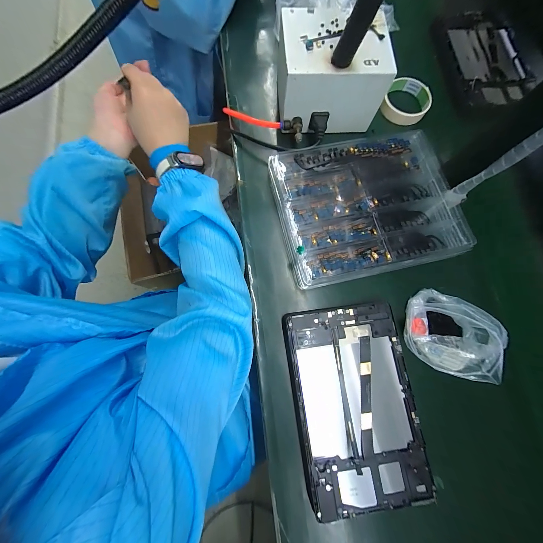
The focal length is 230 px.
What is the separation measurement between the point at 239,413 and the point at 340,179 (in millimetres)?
428

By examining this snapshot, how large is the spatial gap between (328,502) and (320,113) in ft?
1.784

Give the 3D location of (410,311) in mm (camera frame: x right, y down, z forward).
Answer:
(193, 56, 317)

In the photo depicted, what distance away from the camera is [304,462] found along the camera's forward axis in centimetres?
28.4

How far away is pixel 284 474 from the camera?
0.313 metres

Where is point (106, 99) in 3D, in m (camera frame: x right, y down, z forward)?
(-0.228, -0.237, 0.315)

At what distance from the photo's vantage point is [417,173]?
0.381 meters

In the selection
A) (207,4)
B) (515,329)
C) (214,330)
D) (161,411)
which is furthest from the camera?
(515,329)

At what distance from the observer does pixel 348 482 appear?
0.918ft

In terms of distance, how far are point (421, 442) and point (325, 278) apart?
23.9 cm

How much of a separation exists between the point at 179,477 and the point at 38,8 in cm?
184.6

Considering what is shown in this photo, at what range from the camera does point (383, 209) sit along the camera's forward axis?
35.9cm

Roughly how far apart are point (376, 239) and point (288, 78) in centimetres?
26.3

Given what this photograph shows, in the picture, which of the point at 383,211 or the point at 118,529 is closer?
the point at 118,529

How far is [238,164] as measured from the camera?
0.400 metres

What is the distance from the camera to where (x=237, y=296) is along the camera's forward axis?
25.0cm

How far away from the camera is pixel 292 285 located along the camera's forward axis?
13.83 inches

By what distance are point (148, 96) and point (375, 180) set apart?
335 mm

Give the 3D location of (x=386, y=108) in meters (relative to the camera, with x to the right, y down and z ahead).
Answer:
(0.213, -0.301, 0.423)

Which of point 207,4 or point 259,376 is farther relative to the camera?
point 207,4

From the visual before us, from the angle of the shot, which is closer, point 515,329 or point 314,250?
point 314,250

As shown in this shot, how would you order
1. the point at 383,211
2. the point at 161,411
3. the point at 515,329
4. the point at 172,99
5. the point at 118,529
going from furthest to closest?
the point at 515,329
the point at 383,211
the point at 172,99
the point at 161,411
the point at 118,529

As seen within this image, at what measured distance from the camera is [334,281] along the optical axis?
13.42 inches
